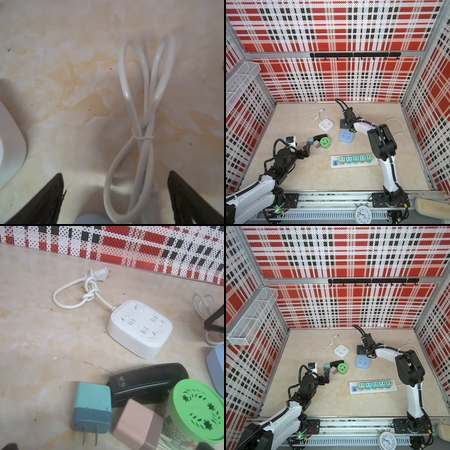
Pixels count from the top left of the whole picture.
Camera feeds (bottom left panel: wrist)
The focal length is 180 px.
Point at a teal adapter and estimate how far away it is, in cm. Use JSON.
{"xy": [92, 408], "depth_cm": 19.1}
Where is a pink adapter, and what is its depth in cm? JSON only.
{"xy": [137, 427], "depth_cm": 19.1}
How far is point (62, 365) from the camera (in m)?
0.25
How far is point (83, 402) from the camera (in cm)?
19.3
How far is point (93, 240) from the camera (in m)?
0.51
